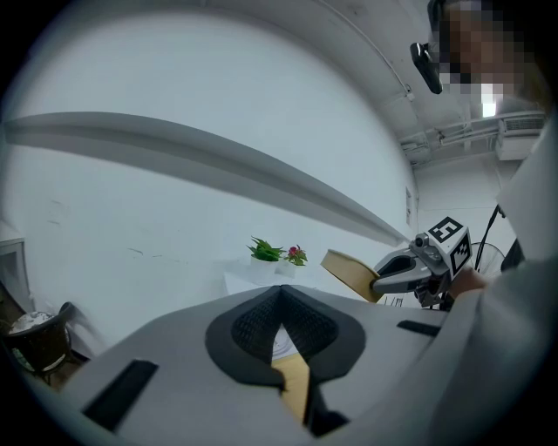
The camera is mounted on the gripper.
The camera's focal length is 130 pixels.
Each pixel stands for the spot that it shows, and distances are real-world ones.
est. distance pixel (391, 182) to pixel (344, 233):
922 mm
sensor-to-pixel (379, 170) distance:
993 mm
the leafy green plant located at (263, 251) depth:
474 mm
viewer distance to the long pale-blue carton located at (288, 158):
long pale-blue carton not visible
